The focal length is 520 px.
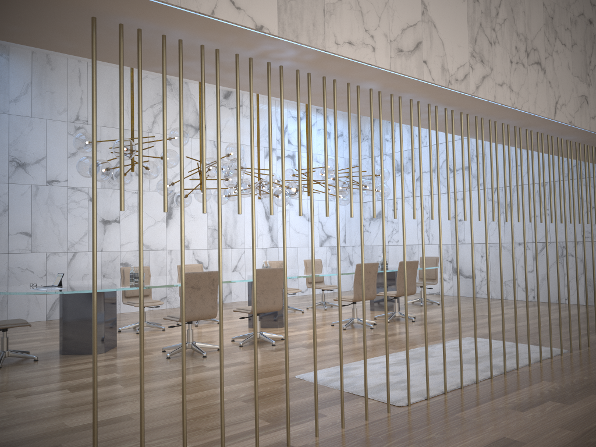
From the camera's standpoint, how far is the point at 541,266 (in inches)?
426

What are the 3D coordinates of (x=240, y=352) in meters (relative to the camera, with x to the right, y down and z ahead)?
(-0.69, 1.56, 6.25)

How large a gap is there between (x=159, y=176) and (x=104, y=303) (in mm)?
5066

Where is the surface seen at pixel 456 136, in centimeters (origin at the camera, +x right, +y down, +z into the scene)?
(382, -210, 1247)

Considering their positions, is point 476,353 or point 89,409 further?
point 476,353

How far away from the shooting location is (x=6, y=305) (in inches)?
358

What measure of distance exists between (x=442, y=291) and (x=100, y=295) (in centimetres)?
419

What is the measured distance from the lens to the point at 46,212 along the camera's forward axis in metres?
9.59

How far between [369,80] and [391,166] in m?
10.4

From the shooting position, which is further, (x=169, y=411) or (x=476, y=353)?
(x=476, y=353)

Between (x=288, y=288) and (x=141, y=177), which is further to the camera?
(x=288, y=288)

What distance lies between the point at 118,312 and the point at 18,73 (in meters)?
4.86

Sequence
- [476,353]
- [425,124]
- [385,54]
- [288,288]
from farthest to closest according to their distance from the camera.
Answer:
[288,288]
[425,124]
[476,353]
[385,54]

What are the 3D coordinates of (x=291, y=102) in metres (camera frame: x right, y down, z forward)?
(-0.17, -3.13, 13.38)

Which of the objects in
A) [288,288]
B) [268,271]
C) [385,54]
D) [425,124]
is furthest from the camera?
[288,288]

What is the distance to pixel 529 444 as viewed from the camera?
3214mm

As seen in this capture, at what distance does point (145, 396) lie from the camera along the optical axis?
4.45 m

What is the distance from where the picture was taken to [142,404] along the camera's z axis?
268cm

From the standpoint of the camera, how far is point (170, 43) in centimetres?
310

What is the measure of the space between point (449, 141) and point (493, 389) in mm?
9097

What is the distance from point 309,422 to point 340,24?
9.03 feet

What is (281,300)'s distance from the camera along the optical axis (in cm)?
689

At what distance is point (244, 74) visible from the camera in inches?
145
